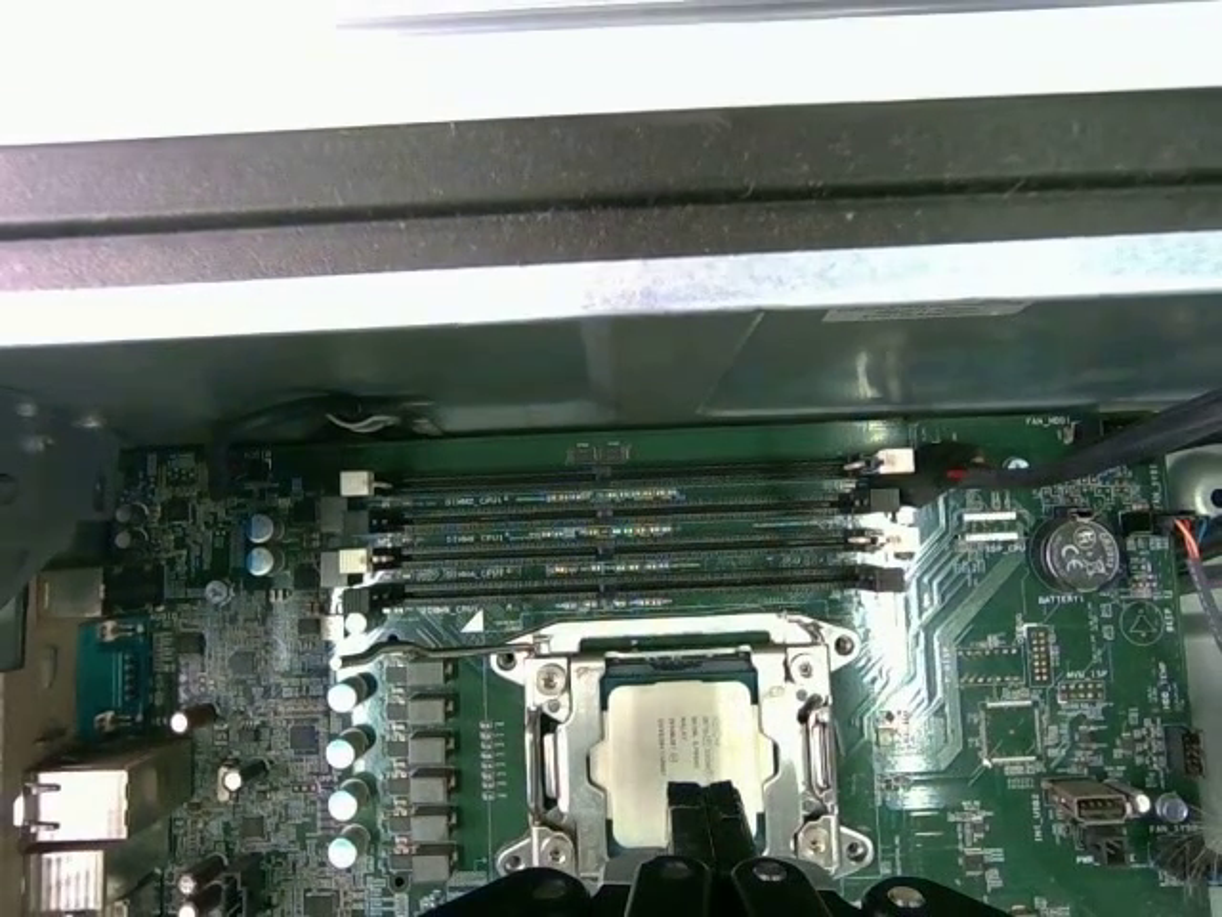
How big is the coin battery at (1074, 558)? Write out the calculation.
True size ≈ 2.1 cm
Edge pixels: (1074, 514), (1074, 591)
Apparent size = 591 - 514 = 77 px
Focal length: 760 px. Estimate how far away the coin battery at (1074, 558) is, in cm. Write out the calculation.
Depth = focal length × true size / apparent size = 760 × 2.1 / 77 = 20.7 cm
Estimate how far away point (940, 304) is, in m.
0.071
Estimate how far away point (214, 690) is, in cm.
21.2
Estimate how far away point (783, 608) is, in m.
0.210
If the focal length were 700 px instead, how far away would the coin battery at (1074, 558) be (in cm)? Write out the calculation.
Depth = focal length × true size / apparent size = 700 × 2.1 / 77 = 19.1 cm
